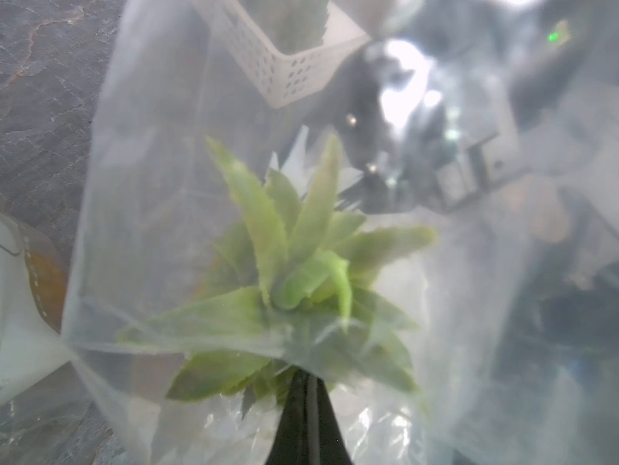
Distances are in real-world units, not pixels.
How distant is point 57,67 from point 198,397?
0.401 meters

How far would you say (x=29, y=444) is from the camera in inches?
7.36

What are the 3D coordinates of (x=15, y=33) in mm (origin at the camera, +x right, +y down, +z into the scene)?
(-342, -216, 298)

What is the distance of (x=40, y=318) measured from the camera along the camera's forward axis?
134 millimetres

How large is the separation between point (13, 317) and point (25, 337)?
12 millimetres

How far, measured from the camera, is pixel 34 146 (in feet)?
0.858

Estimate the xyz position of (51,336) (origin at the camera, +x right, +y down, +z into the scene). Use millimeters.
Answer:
(-134, 50, 132)

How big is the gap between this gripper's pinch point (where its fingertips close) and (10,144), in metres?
0.365

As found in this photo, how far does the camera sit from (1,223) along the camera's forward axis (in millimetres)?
134

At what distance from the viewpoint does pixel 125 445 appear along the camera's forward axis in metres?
0.202

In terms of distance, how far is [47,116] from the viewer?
0.905 feet

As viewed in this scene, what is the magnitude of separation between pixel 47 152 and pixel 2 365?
0.836ft

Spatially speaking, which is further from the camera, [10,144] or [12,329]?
[10,144]

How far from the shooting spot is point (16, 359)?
0.106m

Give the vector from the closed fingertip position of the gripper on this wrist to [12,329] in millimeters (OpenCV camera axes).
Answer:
(-122, -14, 10)

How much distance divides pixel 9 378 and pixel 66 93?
31.6cm

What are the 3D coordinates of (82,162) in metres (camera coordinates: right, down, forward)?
(-0.239, -0.068, 0.270)

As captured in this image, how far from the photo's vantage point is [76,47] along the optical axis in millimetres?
315

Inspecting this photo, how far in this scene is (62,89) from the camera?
291mm

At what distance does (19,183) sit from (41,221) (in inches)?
1.73

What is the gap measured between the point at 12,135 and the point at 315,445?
387 millimetres
